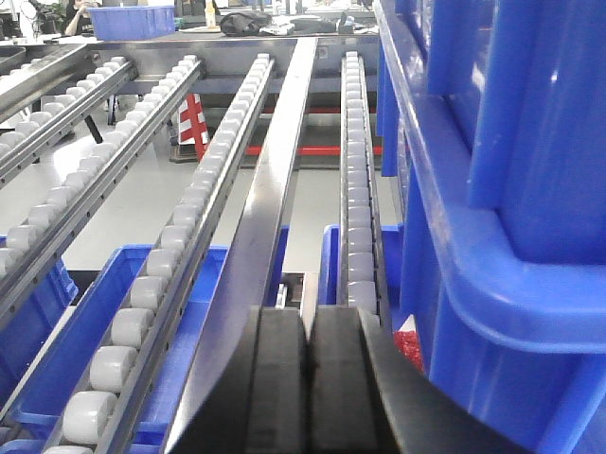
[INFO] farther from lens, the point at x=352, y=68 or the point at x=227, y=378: the point at x=352, y=68
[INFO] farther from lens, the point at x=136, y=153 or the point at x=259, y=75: the point at x=259, y=75
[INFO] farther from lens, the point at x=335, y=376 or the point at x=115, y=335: the point at x=115, y=335
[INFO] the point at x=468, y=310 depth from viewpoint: 15 cm
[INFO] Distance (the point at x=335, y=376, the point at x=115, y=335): 29 cm
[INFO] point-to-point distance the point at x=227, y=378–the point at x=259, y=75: 85 cm
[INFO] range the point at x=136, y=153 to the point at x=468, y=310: 61 cm
